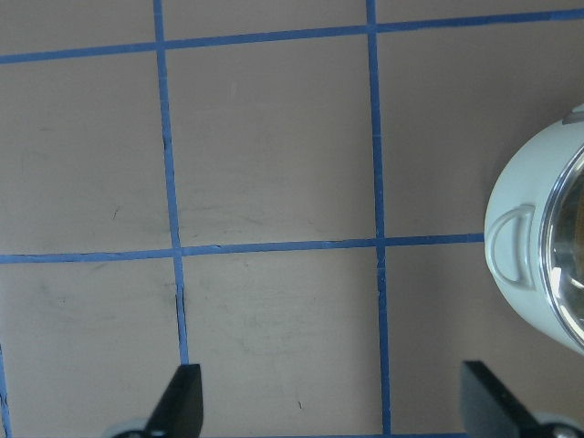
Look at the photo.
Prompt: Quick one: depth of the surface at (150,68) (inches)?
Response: 19.0 inches

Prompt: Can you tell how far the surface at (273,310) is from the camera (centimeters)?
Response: 49.7 centimeters

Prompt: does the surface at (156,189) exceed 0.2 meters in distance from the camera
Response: Yes

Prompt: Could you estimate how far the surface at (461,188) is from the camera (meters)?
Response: 0.472 meters

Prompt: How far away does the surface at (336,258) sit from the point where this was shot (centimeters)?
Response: 48.7 centimeters

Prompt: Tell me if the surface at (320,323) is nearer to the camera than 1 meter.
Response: Yes

